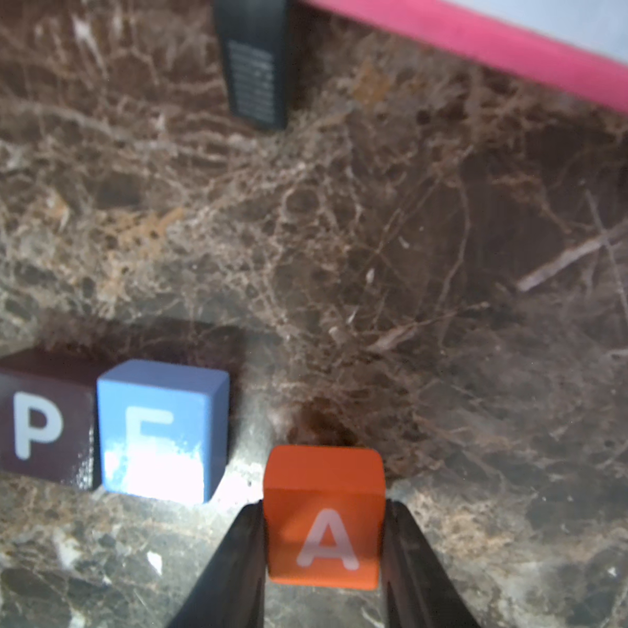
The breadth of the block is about 28 mm.
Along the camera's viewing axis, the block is 84 mm out.
